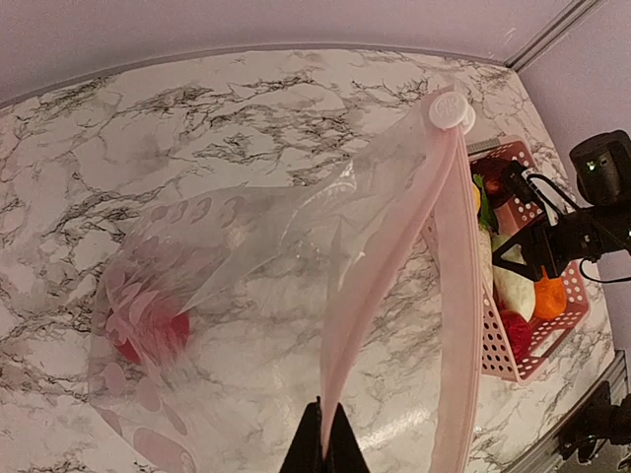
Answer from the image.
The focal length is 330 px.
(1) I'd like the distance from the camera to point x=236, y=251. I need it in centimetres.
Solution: ~34.8 cm
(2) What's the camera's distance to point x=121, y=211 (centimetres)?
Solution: ~32.1 cm
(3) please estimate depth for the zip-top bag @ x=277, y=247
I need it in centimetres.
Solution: ~36.2 cm
